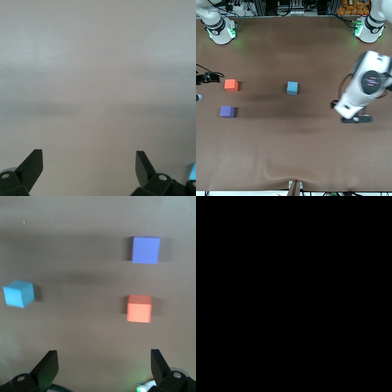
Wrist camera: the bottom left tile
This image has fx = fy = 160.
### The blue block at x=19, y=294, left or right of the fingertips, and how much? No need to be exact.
The sideways correction needed to align the end effector with the blue block at x=19, y=294 is 27cm left.

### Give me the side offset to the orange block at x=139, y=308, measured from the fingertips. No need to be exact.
The side-to-side move that centers the gripper on the orange block at x=139, y=308 is 8cm right.

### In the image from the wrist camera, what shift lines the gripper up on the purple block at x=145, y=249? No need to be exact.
Lining the jaws up with the purple block at x=145, y=249 requires a translation of 8cm right and 14cm up.

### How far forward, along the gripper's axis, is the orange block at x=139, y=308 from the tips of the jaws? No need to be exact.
The forward distance from the fingertips along the approach axis to the orange block at x=139, y=308 is 28cm.

